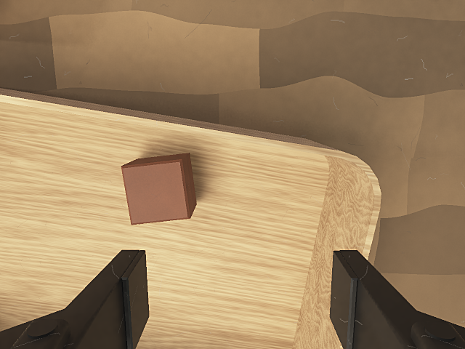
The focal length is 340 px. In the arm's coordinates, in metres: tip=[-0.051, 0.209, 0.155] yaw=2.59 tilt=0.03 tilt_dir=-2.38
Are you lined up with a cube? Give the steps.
Cube: pixel (159, 188)
Spot straight below the gripper: (237, 180)
Offset right in the picture ≈ -0.048 m
Offset up in the picture ≈ 0.002 m
Picture right, in the arm's axes = (cos(yaw), sin(yaw)) = (cos(2.59), sin(2.59)) = (-0.852, 0.524)
Picture up, in the arm's axes = (-sin(yaw), cos(yaw)) = (-0.524, -0.852)
Move = offset right × picture right + offset up × picture up = -0.048 × (-0.852, 0.524) + 0.002 × (-0.524, -0.852) = (0.040, -0.027) m
Goal = tip + move = (-0.051, 0.209) + (0.040, -0.027) = (-0.011, 0.182) m
Distance to move = √(0.040² + (-0.027)²) = 0.048 m
Lined up (within 0.02 m)? 0.048 ≥ 0.02, so no
